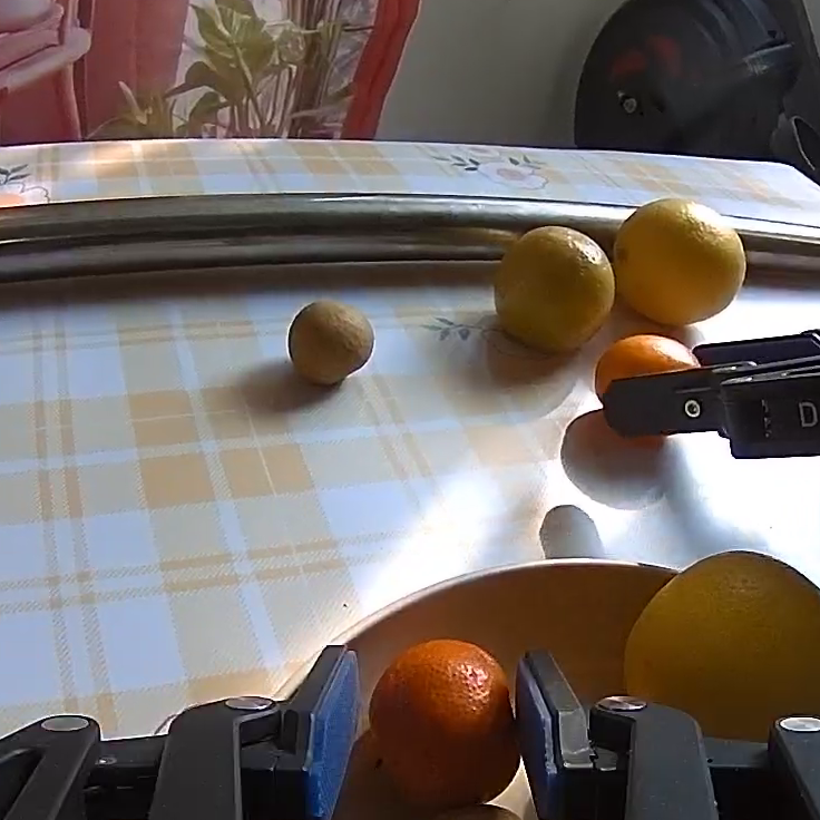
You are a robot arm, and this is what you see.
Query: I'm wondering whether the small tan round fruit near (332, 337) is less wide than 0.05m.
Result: yes
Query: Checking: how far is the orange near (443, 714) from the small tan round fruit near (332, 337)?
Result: It's about 0.15m.
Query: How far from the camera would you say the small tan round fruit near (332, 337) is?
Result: Depth: 0.26m.
